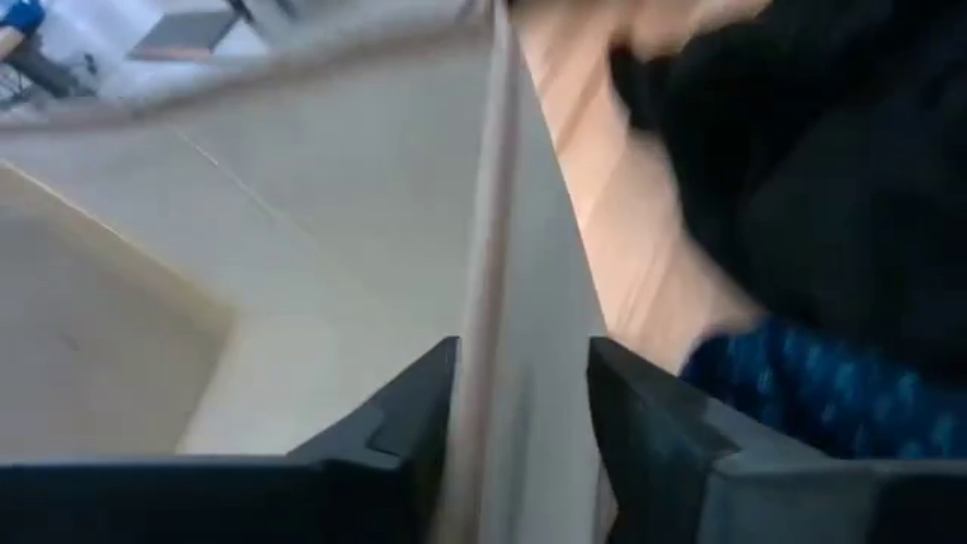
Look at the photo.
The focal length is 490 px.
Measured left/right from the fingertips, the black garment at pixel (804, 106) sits 162 millimetres to the right.
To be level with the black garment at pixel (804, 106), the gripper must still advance 184 millimetres.
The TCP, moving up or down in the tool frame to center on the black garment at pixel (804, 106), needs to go 53 millimetres up.
